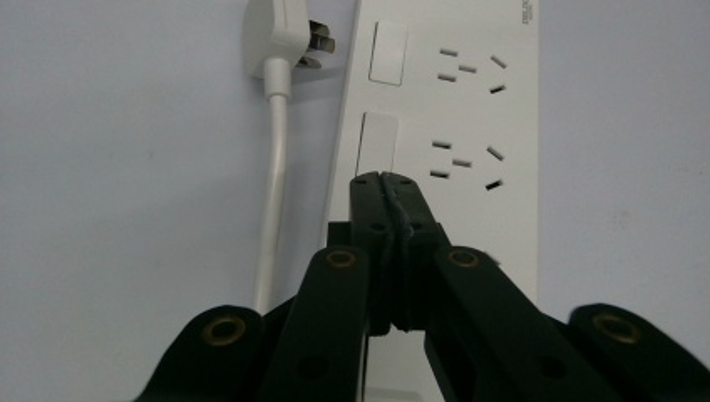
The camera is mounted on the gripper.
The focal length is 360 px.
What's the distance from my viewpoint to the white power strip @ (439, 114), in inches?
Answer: 6.0 inches
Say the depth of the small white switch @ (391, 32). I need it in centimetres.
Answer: 15.8 centimetres
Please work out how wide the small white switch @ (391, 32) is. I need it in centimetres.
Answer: 1.3 centimetres
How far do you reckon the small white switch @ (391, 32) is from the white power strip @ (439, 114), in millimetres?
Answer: 43 millimetres
